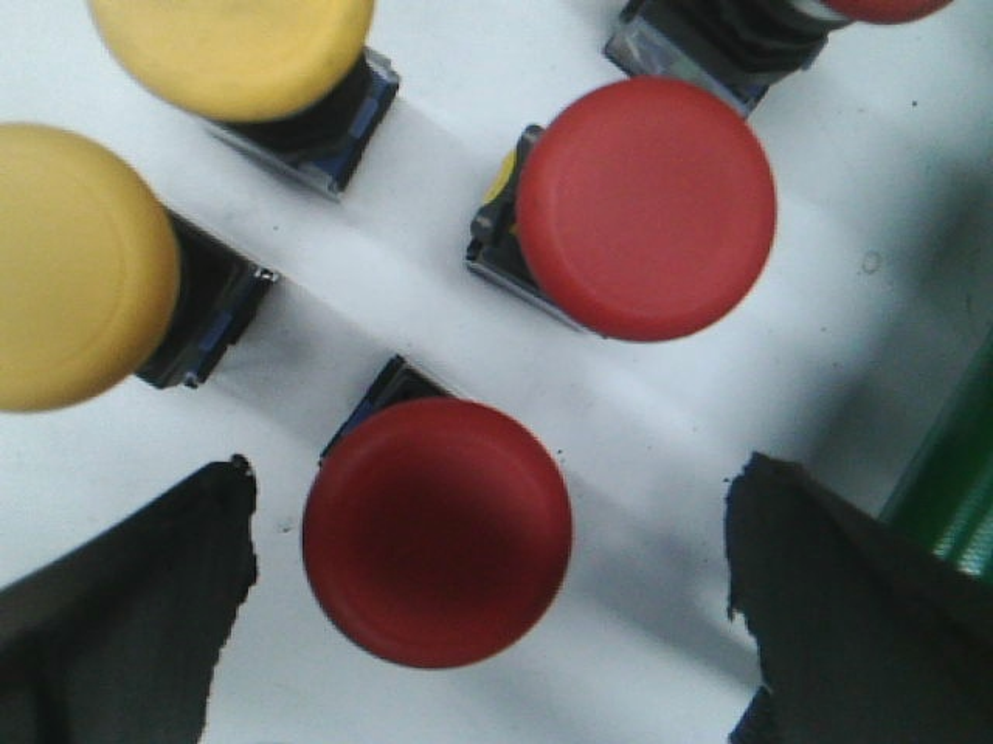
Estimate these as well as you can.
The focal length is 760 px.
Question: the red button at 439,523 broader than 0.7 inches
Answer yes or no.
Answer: yes

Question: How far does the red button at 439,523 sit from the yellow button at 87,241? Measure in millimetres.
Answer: 59 millimetres

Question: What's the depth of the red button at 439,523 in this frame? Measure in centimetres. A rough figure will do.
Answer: Estimated at 11 centimetres.

